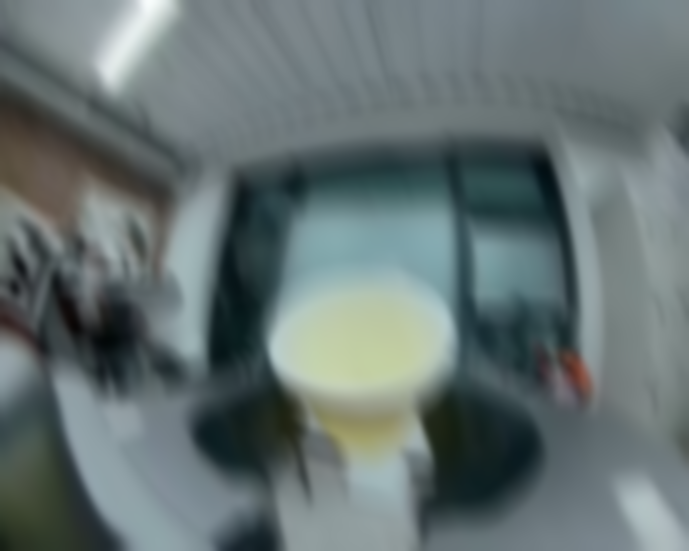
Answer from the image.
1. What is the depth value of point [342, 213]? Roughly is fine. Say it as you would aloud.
one hundred eighty-five centimetres
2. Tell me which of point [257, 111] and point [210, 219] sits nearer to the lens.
point [257, 111]
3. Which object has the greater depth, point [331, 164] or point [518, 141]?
point [331, 164]
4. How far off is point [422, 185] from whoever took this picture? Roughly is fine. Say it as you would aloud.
one hundred seventy-one centimetres
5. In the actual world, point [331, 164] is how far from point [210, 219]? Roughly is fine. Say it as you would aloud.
one hundred fifty-three centimetres
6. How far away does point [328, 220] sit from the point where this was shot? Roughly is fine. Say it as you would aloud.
one hundred eighty-nine centimetres
